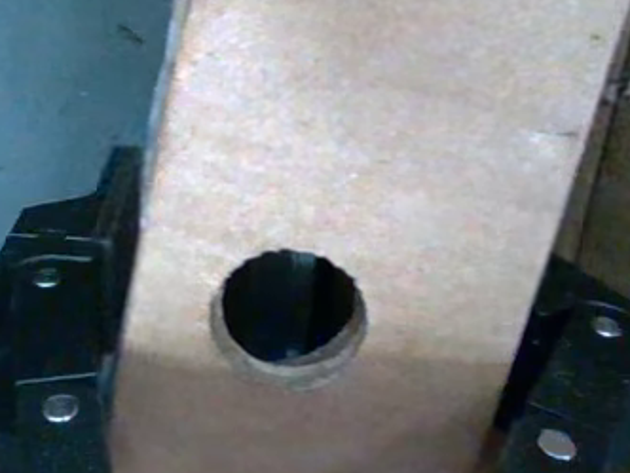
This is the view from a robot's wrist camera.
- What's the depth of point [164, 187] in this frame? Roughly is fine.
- Depth: 0.11 metres.
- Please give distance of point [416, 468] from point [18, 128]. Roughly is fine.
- Just about 0.16 metres.
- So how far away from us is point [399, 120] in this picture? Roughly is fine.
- It's roughly 0.11 metres from the lens.
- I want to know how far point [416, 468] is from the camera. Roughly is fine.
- I'd estimate 0.13 metres.
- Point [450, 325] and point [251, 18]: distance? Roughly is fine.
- About 0.05 metres apart.
